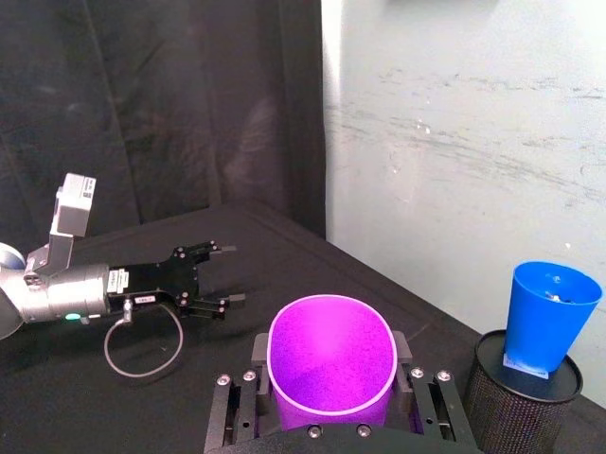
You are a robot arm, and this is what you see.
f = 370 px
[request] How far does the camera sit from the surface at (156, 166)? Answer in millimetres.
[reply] 809 mm
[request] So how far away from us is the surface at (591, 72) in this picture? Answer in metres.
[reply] 0.530 m
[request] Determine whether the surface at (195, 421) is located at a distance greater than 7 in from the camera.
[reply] yes
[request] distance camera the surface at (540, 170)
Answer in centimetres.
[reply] 62.2 cm
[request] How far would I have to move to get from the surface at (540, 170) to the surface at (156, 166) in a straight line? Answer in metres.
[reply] 0.741 m
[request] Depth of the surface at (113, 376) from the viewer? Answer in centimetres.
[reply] 44.3 cm
